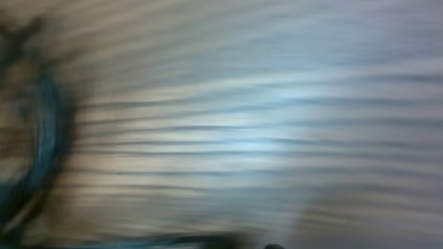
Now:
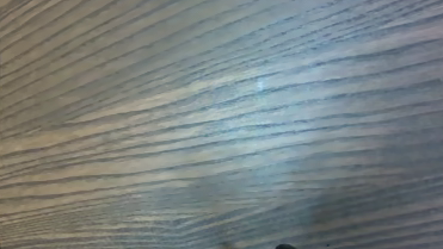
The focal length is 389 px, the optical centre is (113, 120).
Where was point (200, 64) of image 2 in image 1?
[229, 60]
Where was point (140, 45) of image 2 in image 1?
[163, 28]
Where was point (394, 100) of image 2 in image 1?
out of view
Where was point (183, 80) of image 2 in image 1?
[207, 75]
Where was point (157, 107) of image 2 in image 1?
[171, 102]
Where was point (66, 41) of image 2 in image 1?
[78, 10]
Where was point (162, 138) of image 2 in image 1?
[173, 138]
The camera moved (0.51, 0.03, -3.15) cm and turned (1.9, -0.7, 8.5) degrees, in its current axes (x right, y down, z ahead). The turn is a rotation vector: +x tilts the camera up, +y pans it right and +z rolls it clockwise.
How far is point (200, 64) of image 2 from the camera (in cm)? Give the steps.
In image 1: (229, 60)
Lens distortion: small
With the camera's turn undone = (229, 60) rotated by (-1.9, 0.7, -8.5) degrees = (224, 56)
Shift in x = 224 − 200 = 24 px
Pixels from centre = 224 − 113 = 111 px
Depth = (focal length × move right − pixels from centre × move ahead) ÷ shift = (389 × 0.51 − 111 × (-3.15)) ÷ 24 = (198.39 − (-349.65)) ÷ 24 = 548.04 ÷ 24 = 22.8 cm
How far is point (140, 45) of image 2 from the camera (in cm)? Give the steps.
In image 1: (163, 28)
Lens distortion: small
With the camera's turn undone = (163, 28) rotated by (-1.9, 0.7, -8.5) degrees = (154, 35)
Shift in x = 154 − 140 = 14 px
Pixels from centre = 154 − 113 = 41 px
Depth = (focal length × move right − pixels from centre × move ahead) ÷ shift = (389 × 0.51 − 41 × (-3.15)) ÷ 14 = (198.39 − (-129.15)) ÷ 14 = 327.54 ÷ 14 = 23.4 cm
